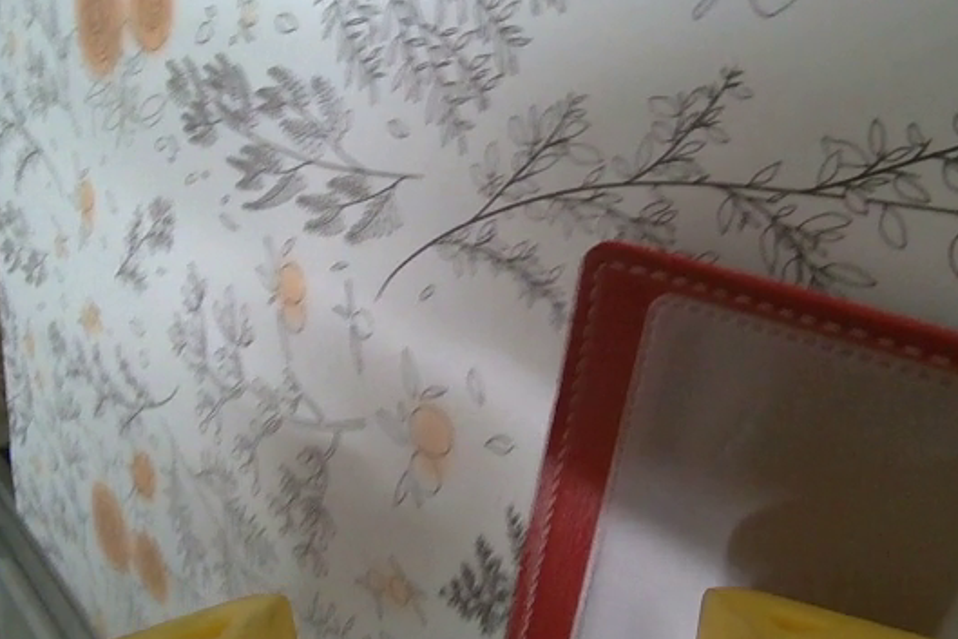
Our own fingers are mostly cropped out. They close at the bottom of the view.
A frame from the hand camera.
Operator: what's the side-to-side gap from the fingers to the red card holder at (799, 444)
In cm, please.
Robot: 4.0 cm to the right.
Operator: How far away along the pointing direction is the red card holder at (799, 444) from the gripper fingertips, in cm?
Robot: 0.9 cm.
